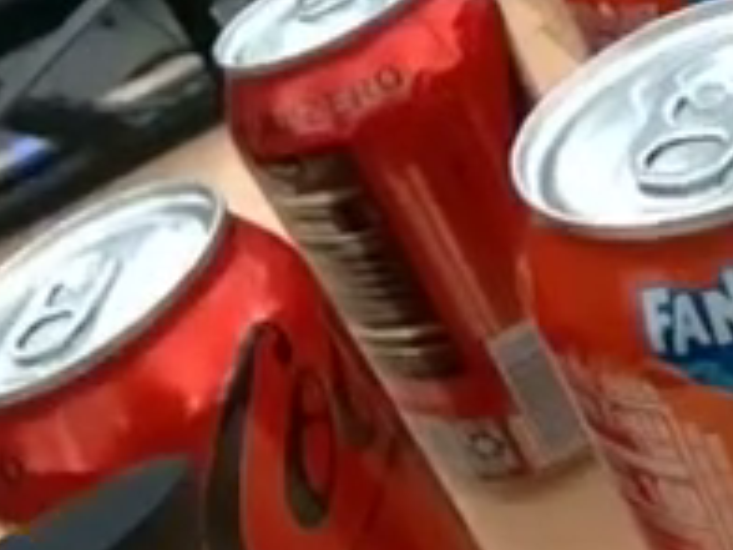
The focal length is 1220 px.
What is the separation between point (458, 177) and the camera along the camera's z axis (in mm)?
250

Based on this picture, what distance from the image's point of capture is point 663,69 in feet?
0.542

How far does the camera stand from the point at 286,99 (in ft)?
0.808

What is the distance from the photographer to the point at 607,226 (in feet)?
0.455

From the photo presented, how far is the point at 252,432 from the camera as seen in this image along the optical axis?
18.5 centimetres

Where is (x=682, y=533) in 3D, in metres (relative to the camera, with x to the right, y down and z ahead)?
(0.043, 0.035, 0.160)

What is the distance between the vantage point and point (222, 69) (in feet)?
0.837

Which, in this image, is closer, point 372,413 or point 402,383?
point 372,413

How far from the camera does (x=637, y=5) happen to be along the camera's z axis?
0.756ft

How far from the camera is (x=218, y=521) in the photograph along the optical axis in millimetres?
186

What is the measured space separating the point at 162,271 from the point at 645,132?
7.8 cm

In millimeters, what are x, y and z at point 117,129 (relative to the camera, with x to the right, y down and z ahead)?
(-150, -90, 763)

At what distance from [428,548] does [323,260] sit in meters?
0.077

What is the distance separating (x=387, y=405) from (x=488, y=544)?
0.302 ft

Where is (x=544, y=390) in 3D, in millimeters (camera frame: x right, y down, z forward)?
(41, 27, 277)

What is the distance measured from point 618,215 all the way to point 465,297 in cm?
12.1

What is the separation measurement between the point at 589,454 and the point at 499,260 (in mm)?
65

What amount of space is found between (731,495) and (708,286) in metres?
0.030

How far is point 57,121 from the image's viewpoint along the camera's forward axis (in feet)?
2.488
